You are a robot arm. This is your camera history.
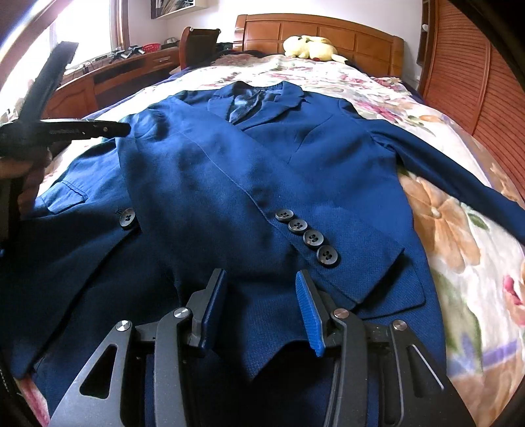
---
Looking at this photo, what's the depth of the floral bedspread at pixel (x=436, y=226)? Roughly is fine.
roughly 0.16 metres
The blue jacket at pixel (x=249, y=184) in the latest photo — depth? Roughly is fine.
roughly 0.16 metres
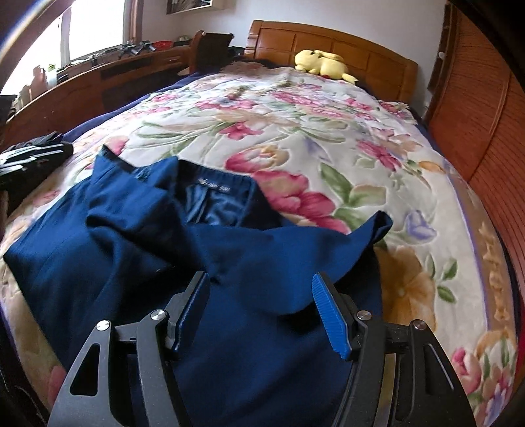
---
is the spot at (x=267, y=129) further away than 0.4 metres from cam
yes
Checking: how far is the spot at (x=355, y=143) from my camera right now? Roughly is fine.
roughly 0.54 metres
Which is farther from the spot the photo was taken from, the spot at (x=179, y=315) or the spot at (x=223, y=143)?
the spot at (x=223, y=143)
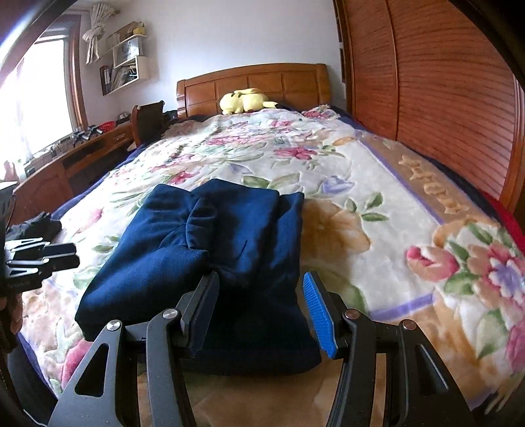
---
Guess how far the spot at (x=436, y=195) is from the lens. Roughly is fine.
roughly 0.32 metres
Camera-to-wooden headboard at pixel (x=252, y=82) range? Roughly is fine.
roughly 1.63 metres
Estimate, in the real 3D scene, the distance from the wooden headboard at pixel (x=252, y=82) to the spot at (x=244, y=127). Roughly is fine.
roughly 0.76 metres
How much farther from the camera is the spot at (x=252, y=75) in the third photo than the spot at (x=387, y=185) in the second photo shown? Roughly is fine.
1.17 metres
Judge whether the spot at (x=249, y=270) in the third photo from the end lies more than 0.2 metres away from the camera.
no
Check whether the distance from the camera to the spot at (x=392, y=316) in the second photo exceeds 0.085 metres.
yes
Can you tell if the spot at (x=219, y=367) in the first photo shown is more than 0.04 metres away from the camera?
yes
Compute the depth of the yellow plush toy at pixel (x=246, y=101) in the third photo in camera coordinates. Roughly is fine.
roughly 1.52 metres
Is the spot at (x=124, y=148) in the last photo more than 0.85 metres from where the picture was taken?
yes
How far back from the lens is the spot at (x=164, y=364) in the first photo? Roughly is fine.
roughly 0.05 metres
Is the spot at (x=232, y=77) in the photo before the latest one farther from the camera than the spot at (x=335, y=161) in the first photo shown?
yes
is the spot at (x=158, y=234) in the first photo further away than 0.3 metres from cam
no
